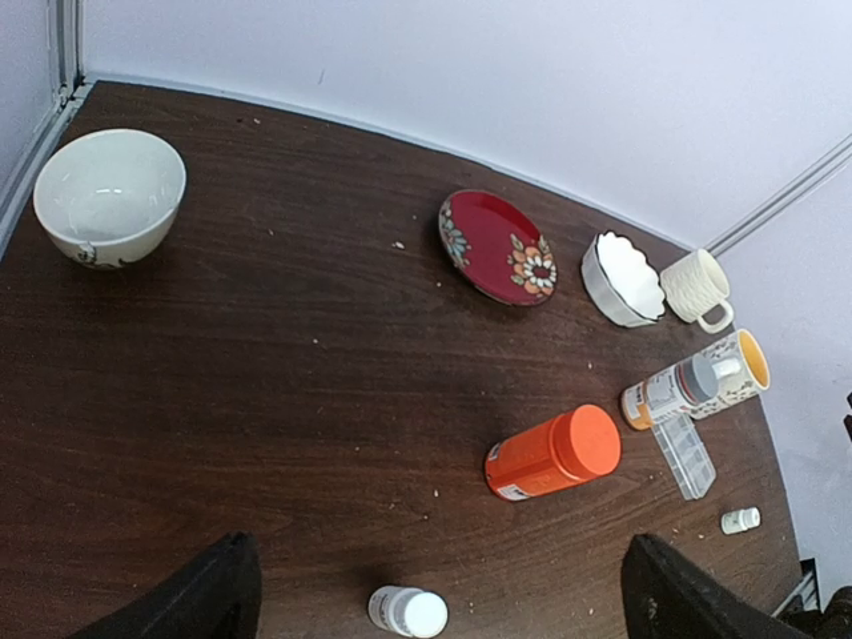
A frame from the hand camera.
Question: To be at the red plate @ (489, 238), must the orange bottle go farther from the camera or closer to it?
Answer: farther

Question: Would a leftward move of the gripper carry it away from the red plate @ (489, 238)?
Answer: yes

Question: The orange bottle right of jaws?
Answer: yes

